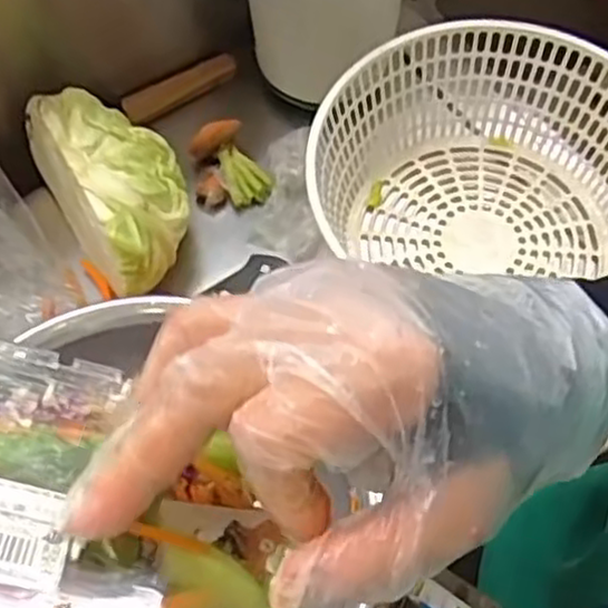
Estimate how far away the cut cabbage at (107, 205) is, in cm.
55.8
